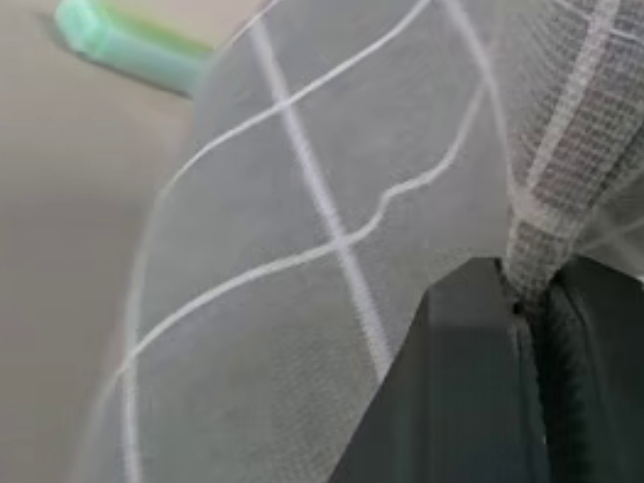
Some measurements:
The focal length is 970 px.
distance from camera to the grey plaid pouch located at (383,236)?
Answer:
roughly 12.2 centimetres
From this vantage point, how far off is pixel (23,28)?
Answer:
roughly 31.9 centimetres
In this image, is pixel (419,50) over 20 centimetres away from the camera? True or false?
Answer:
false
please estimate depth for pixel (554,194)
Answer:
roughly 8.6 centimetres
